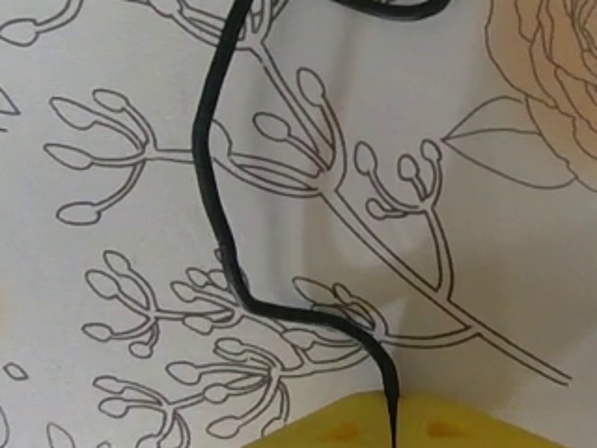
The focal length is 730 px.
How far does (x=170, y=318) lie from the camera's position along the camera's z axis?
97mm

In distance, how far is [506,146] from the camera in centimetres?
8.4

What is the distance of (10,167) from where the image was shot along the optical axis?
0.095m

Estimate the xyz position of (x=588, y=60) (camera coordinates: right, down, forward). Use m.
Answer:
(0.033, -0.019, 0.080)

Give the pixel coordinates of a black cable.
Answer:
(213, 189)

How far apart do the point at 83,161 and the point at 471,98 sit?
4.8 cm

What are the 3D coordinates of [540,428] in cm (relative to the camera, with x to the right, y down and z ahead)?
(3.1, 2.6, 9.3)

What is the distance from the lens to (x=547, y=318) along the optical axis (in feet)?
0.292

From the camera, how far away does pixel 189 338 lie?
97 millimetres

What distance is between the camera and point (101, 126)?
9.1cm

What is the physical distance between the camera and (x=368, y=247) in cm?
9.0

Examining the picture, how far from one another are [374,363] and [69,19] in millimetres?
56

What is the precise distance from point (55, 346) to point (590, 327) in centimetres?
6.9

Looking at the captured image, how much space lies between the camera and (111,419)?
10.3 centimetres

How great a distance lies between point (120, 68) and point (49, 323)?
3.5 centimetres
